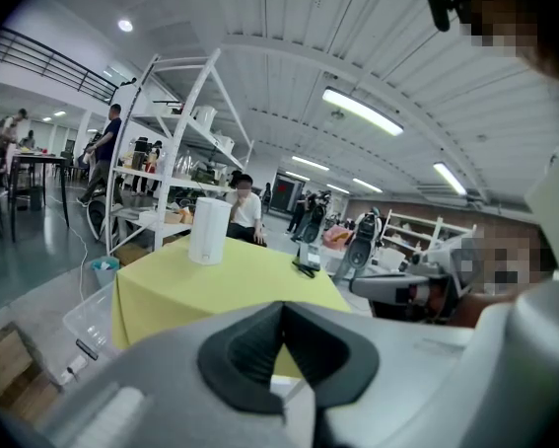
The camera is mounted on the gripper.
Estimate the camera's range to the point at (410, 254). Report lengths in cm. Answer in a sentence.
The point at (410, 254) appears at a camera distance of 355.9 cm.
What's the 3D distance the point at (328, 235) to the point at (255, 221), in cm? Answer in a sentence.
The straight-line distance between the point at (328, 235) and the point at (255, 221) is 274.5 cm.
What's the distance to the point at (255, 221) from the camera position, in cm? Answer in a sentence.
The distance between the lens and the point at (255, 221) is 195.1 cm.
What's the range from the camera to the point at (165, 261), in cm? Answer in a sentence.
The distance from the camera to the point at (165, 261) is 44.6 cm.
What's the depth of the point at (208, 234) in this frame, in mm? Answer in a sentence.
The z-distance from the camera to the point at (208, 234) is 496 mm.
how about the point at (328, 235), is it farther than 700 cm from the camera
Nope
